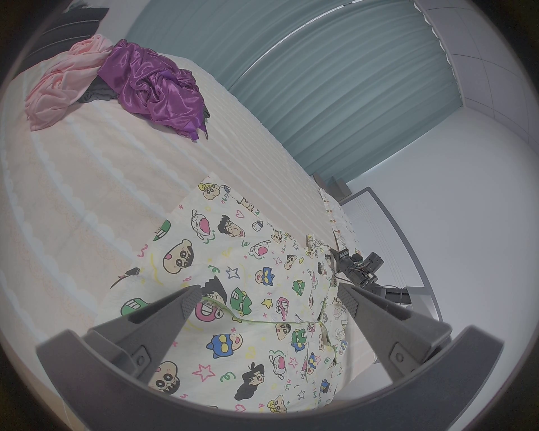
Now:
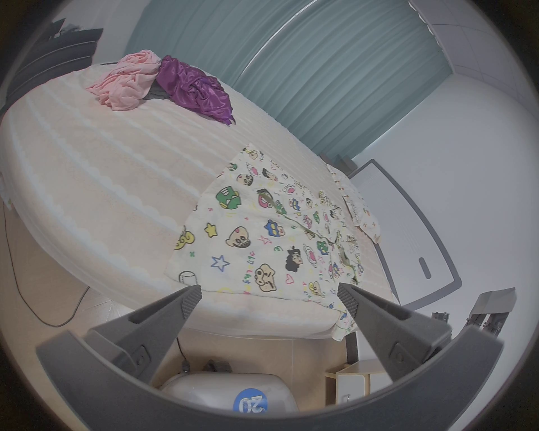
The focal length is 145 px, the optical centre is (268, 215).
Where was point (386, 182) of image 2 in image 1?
[381, 215]
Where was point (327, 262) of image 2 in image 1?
[301, 361]
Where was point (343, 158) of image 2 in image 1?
[337, 181]
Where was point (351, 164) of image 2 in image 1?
[344, 188]
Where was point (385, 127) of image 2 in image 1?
[386, 154]
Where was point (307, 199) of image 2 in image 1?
[289, 257]
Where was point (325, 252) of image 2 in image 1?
[301, 345]
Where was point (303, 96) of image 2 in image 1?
[304, 110]
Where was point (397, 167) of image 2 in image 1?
[395, 200]
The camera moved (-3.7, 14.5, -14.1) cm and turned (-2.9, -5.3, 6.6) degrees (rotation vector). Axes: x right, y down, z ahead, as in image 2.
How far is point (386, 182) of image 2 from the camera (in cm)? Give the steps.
Match in image 1: (381, 215)
Lens distortion: too large to triangulate
Depth by eye ≈ 114.7 cm
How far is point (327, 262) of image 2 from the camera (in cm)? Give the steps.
Match in image 1: (301, 361)
Lens distortion: too large to triangulate
Depth by eye ≈ 37.0 cm
